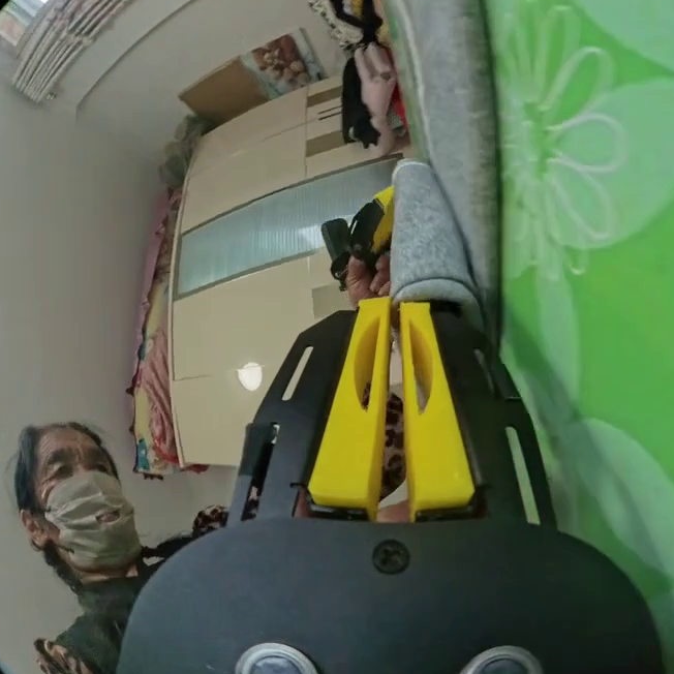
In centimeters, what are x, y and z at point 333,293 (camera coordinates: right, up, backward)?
(-2.1, 21.5, -141.2)

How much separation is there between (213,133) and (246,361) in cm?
195.8

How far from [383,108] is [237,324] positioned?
1.324 metres

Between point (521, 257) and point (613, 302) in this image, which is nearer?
point (613, 302)

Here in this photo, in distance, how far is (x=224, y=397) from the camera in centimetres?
160.4

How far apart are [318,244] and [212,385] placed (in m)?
1.006

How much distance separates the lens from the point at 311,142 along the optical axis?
1.589m

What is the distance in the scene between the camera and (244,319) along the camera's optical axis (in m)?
1.591

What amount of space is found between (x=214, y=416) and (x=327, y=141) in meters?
1.764

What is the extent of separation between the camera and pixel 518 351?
0.453 ft

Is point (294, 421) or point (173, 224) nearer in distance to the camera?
point (294, 421)

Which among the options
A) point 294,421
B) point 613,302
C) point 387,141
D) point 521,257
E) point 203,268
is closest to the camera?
point 613,302

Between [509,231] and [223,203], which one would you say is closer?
[509,231]

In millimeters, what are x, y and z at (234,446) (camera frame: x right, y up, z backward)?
(-611, -614, -1570)

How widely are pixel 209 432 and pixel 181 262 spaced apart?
1.156 m

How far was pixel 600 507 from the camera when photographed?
55mm

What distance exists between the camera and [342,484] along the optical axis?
0.208 feet

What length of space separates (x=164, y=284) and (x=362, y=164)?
1.599 meters

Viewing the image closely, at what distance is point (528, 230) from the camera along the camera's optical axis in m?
0.093

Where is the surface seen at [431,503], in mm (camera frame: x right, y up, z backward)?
(20, -38, -57)

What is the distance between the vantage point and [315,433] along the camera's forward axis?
7.5 cm

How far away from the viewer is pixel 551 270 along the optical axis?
81 mm

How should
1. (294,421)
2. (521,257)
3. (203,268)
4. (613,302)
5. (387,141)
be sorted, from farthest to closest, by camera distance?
(203,268), (387,141), (521,257), (294,421), (613,302)
